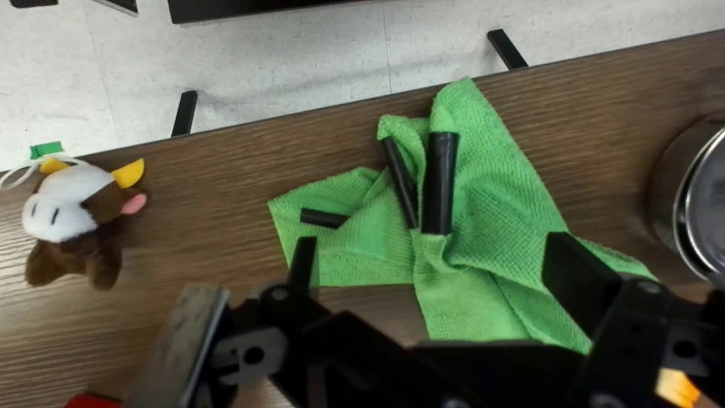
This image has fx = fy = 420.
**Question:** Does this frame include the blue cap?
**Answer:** no

**Question:** How far into the scene is pixel column 516, row 55, counting from the camera (m)?
**Answer:** 0.902 metres

**Question:** How far from the camera would you say pixel column 20, row 132 is (m)?
**Answer:** 0.951 metres

